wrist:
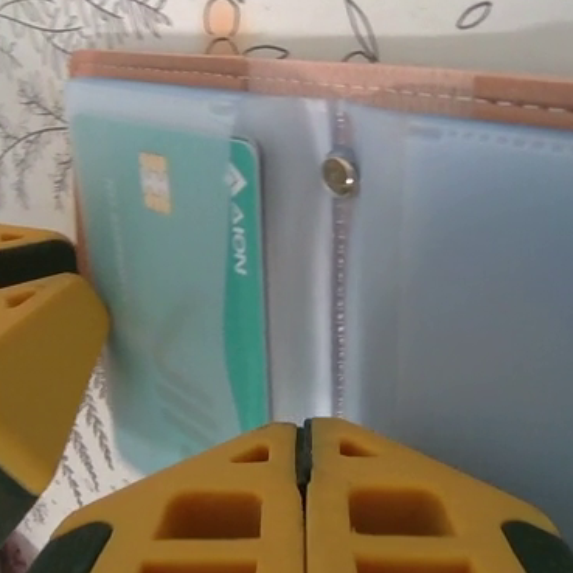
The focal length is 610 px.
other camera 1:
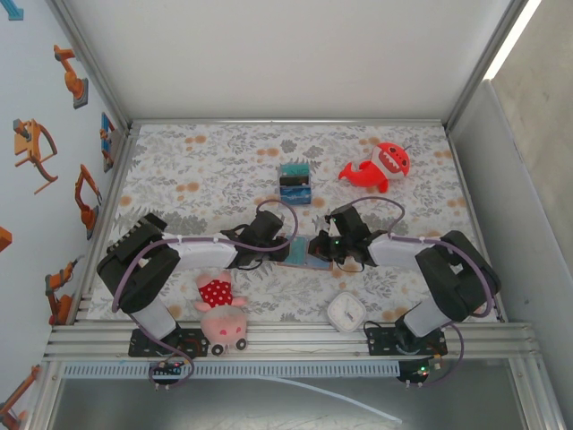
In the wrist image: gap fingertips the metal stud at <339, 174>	4.3cm
